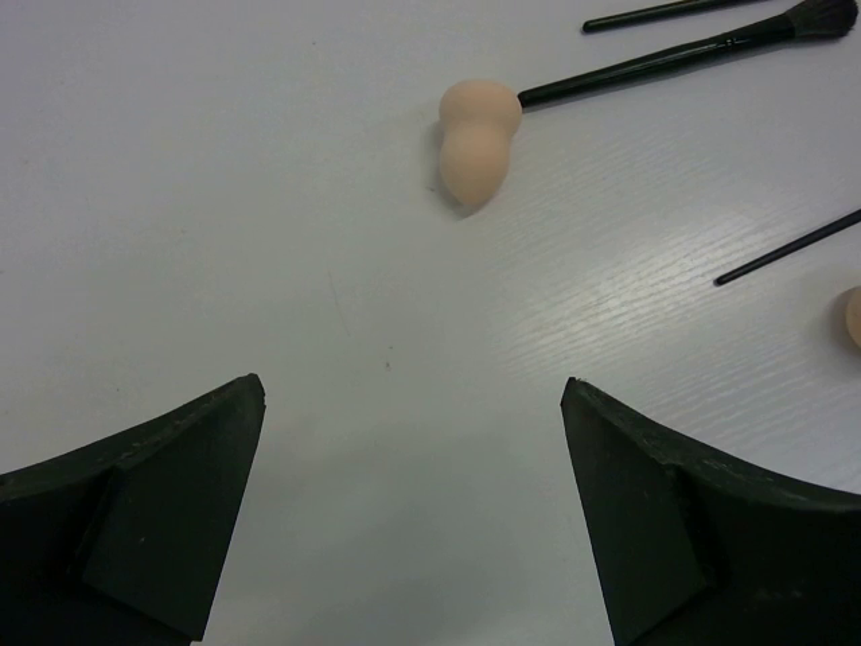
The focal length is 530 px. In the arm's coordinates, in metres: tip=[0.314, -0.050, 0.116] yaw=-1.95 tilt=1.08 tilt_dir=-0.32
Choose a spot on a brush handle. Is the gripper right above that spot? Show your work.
Brush handle: at (646, 65)
Going straight down, the gripper lands at: (446, 406)
Gap right in the picture ≈ 0.106 m
Gap up in the picture ≈ 0.169 m
Picture right, in the arm's axes = (cos(yaw), sin(yaw)) = (cos(-1.95), sin(-1.95)) = (-0.370, -0.929)
Picture up, in the arm's axes = (-sin(yaw), cos(yaw)) = (0.929, -0.370)
Move = gap right · picture right + gap up · picture up = 0.106 · (-0.370, -0.929) + 0.169 · (0.929, -0.370) = (0.118, -0.161) m
Goal = tip + move = (0.314, -0.050) + (0.118, -0.161) = (0.432, -0.211) m
Length of the move = √(0.118² + (-0.161)²) = 0.200 m
Lined up (within 0.02 m)? 0.200 ≥ 0.02, so no
